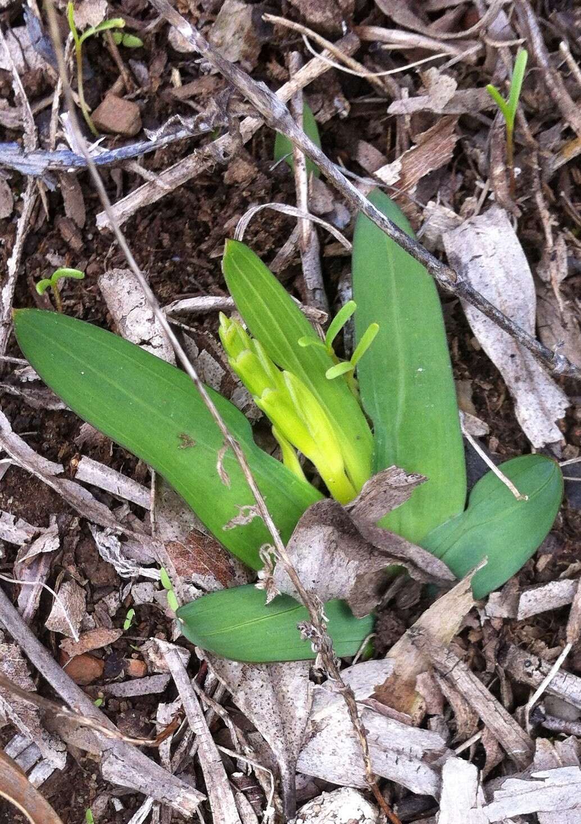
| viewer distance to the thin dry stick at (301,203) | 25 centimetres |
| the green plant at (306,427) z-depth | 23 centimetres |
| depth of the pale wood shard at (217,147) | 26 centimetres |
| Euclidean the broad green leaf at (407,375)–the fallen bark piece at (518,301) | 4 centimetres |
